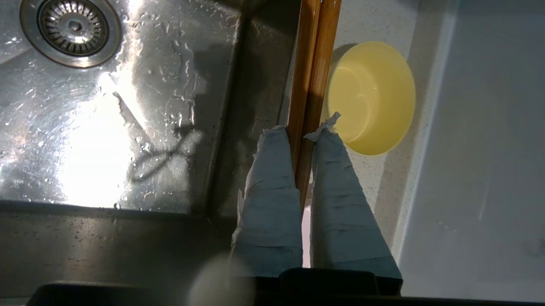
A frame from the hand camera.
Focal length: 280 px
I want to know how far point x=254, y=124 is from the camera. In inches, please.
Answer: 15.2 inches
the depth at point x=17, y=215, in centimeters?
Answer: 36.8 centimeters
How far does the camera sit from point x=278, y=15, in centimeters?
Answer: 36.9 centimeters
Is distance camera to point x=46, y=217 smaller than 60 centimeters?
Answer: Yes
